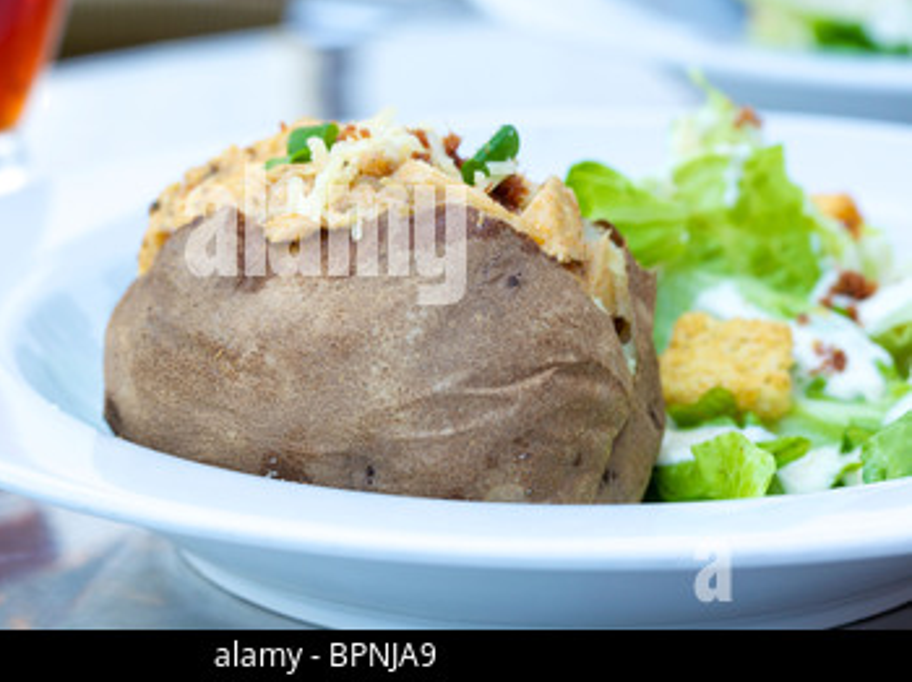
Judging by the image, how wide do you think the baked potato at (381, 334) is?
A) 43 mm
B) 68 mm
C) 28 mm
D) 18 mm
Answer: B
Estimate the crouton at (730, 363)'s real width, not how big it looks in the image. (Unit: mm) A rough figure will do.
Answer: 18 mm.
The chopped green onion garnish at (303, 144), length end to end (mm)? A rough figure will do.
Answer: 16 mm.
So how far away from us is the crouton at (730, 363) in this picture?
A) 166 mm
B) 1112 mm
C) 313 mm
D) 590 mm
Answer: D
